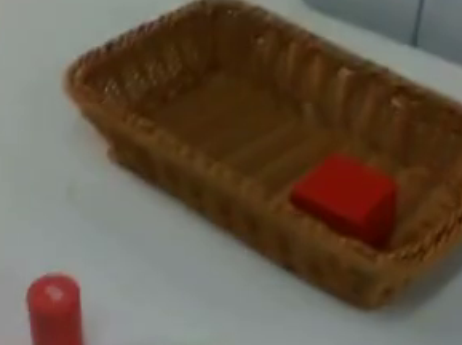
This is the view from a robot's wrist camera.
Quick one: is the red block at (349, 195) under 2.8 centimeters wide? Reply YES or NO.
NO.
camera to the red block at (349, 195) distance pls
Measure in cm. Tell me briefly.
58.8 centimeters.
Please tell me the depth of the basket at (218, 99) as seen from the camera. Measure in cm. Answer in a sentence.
The basket at (218, 99) sits about 76.4 centimeters away.
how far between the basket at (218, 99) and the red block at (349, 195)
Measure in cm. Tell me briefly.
About 20.4 centimeters apart.
